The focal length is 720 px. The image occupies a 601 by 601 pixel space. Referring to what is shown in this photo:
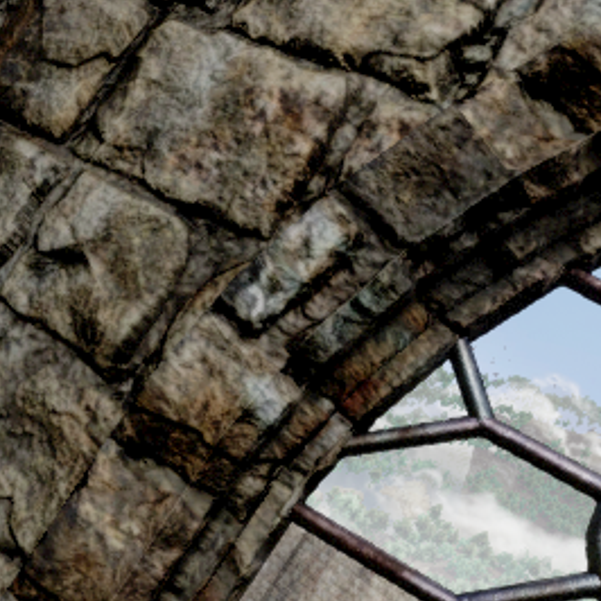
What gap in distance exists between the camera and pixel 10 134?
5.90ft

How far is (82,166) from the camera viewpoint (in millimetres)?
1723

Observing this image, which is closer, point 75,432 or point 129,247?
point 75,432

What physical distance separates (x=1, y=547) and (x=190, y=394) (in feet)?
1.73

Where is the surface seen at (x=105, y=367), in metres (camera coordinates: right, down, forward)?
(-0.42, 0.15, 1.51)

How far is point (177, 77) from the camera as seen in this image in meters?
1.77

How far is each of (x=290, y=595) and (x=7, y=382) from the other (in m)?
30.6

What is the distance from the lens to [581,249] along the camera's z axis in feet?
5.29

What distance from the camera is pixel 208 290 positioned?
1.54m

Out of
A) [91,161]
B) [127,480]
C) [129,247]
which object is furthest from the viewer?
[91,161]

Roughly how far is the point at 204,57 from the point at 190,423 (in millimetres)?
866

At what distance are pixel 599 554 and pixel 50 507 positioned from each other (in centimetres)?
109

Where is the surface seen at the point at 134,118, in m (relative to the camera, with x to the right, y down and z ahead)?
(-0.39, -0.41, 1.75)

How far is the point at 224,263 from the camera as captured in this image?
156 centimetres

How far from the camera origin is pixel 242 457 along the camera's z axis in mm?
1421

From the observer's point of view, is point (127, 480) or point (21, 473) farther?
point (21, 473)

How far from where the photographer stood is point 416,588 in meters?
1.42

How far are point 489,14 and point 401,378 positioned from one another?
75 centimetres

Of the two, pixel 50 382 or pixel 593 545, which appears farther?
pixel 50 382

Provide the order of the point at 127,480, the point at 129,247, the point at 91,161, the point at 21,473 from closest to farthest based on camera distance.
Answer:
the point at 127,480 < the point at 21,473 < the point at 129,247 < the point at 91,161

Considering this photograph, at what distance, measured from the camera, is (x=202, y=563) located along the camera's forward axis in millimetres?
1414

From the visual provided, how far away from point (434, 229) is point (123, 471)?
0.76 m

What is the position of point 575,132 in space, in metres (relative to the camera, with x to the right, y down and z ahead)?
(0.50, -0.29, 1.53)
